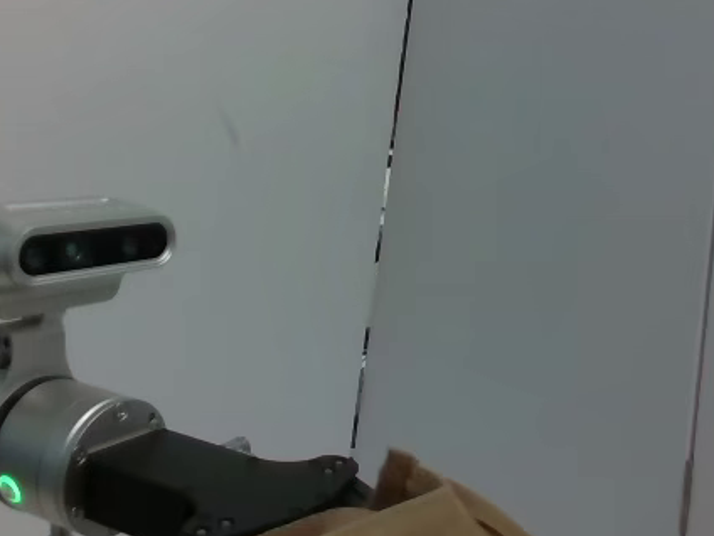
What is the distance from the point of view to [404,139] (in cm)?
96.4

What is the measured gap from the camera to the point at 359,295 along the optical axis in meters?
0.973

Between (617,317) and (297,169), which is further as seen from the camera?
(297,169)

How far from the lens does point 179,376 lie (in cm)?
89.6

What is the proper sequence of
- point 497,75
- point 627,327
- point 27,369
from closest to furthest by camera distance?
point 27,369
point 627,327
point 497,75

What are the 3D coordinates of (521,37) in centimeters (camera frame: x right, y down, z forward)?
(13.6, -19.0, 83.7)

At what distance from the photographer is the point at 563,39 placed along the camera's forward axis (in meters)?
0.793

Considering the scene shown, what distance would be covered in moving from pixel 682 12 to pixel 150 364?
512 mm

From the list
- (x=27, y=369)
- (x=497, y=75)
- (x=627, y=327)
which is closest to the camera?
(x=27, y=369)

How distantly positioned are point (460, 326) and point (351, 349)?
14.6 cm

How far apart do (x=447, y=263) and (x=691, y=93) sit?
27.8cm

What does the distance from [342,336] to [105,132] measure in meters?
0.288

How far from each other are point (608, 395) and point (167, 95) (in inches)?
17.54

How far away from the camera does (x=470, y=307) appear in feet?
2.799

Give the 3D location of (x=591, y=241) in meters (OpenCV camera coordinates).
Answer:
(0.172, -0.019, 0.744)

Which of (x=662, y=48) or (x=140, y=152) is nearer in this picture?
(x=662, y=48)

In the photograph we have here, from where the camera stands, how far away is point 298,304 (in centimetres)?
94.5

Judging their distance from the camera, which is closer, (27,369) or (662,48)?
(27,369)

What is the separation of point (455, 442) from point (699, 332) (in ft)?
0.852

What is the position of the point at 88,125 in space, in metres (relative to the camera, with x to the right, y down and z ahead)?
(-0.223, -0.118, 0.849)

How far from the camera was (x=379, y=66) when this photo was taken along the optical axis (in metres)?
0.971

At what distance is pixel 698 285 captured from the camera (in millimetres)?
661

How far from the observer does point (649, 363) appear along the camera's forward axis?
688 millimetres
